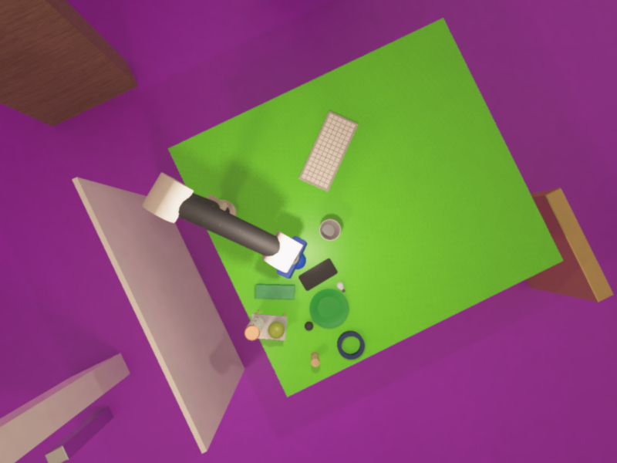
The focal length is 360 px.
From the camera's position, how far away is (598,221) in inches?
87.91

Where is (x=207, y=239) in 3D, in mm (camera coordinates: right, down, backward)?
(-614, 49, -2203)

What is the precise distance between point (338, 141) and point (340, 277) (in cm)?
54.7

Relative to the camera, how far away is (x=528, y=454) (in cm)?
219.7

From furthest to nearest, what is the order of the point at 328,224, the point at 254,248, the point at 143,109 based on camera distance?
the point at 143,109, the point at 328,224, the point at 254,248

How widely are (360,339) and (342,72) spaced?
107.7cm

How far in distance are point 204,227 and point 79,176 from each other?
183.7 cm

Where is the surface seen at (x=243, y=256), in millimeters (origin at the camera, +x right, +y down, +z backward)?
(-263, 101, -1456)

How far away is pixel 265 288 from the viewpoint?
4.646 ft

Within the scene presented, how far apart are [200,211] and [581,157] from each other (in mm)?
2447

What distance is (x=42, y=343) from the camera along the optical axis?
217.8cm

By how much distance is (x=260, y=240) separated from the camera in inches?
34.47

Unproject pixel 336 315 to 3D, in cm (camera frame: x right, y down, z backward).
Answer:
(11.3, 33.9, -145.0)

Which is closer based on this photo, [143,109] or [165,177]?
[165,177]

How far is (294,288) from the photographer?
141.7 cm

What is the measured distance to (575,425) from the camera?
2204 millimetres

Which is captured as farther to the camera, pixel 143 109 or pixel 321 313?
pixel 143 109

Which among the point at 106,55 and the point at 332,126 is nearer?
the point at 332,126

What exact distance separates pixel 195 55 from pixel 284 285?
1640 millimetres

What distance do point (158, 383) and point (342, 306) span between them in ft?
4.65

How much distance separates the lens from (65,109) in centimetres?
211.0

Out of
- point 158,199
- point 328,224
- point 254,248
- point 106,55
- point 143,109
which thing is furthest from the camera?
point 143,109

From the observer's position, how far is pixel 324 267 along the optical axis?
145.0 centimetres
